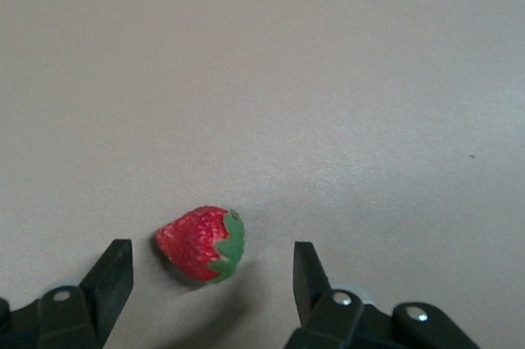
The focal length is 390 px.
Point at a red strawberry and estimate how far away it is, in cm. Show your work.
Position in the image: (204, 241)
Edge pixels: (174, 264), (243, 225)
Apparent size = sqrt((243 - 174)**2 + (264 - 225)**2) = 79 px
Physical size ~ 3.2 cm
Distance = focal length * physical size / apparent size = 390 * 3.2 / 79 = 15.8 cm
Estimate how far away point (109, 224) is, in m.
0.168
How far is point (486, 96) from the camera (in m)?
0.243
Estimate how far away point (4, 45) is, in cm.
18.4
